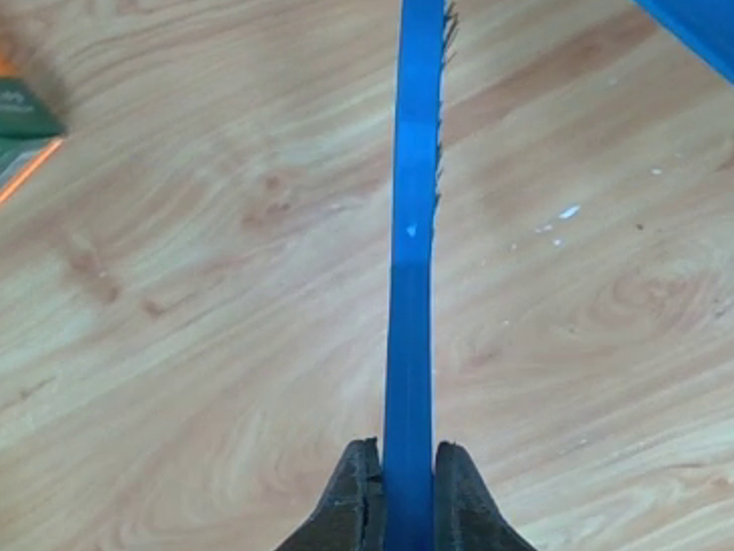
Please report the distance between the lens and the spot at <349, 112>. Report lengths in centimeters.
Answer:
Roughly 37.0 centimeters from the viewpoint.
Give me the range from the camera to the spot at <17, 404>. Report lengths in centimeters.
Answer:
41.0 centimeters from the camera.
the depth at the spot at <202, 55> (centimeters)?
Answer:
The depth is 37.5 centimeters.
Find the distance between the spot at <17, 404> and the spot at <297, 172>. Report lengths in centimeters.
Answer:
About 17.2 centimeters, straight-line.
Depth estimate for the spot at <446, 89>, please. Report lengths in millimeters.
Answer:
I'd estimate 364 millimeters.
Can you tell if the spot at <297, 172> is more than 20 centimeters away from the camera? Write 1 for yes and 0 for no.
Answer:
1
